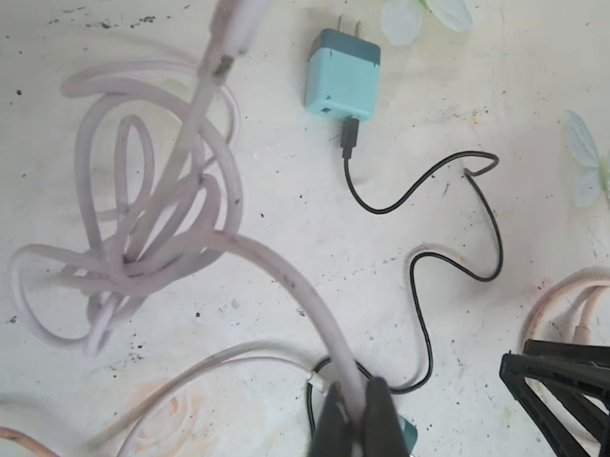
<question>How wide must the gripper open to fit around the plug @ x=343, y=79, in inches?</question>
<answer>roughly 1.7 in</answer>
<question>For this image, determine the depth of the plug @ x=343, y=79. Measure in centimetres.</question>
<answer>Depth: 24.2 cm.</answer>
